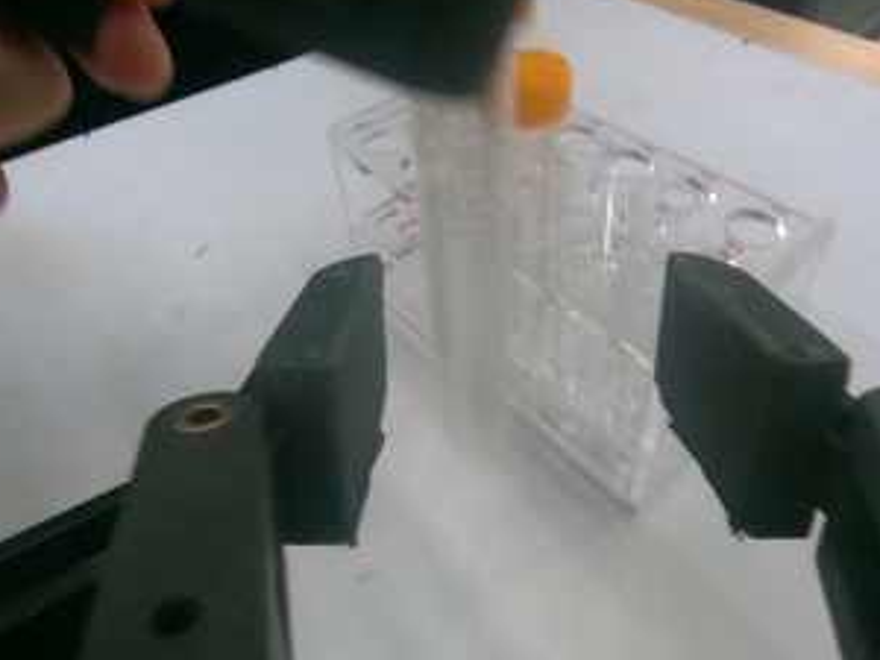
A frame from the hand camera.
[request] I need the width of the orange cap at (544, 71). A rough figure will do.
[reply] approx. 13 millimeters
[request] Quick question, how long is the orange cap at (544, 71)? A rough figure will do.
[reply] approx. 18 millimeters
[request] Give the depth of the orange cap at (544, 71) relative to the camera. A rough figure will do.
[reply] approx. 150 millimeters
